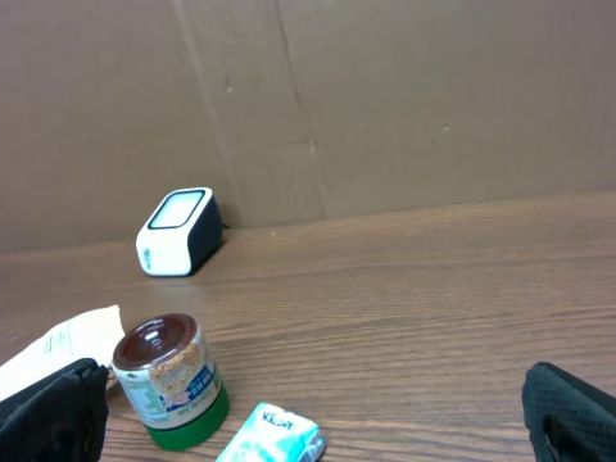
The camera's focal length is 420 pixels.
**Question:** How far is pixel (588, 80) from me, looking through this camera? Measure in cm. Format: JSON
**Answer:** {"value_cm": 48.8}

**Question:** Estimate how far from the lens pixel (566, 146) is. Measure in cm. Format: JSON
**Answer:** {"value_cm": 52.9}

**Question:** the depth at pixel (128, 85)? Measure in cm. Format: JSON
**Answer:** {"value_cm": 65.2}

**Question:** Estimate the true distance between pixel (128, 85) and pixel (566, 146). Measure in cm. Format: JSON
**Answer:** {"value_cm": 63.9}

**Question:** From this vantage point, how far off is pixel (594, 82)? Measure in cm. Format: JSON
**Answer:** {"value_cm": 48.7}

**Question:** Find which of pixel (557, 249) and pixel (543, 375) lies farther from the camera. Format: JSON
**Answer:** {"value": "pixel (557, 249)"}

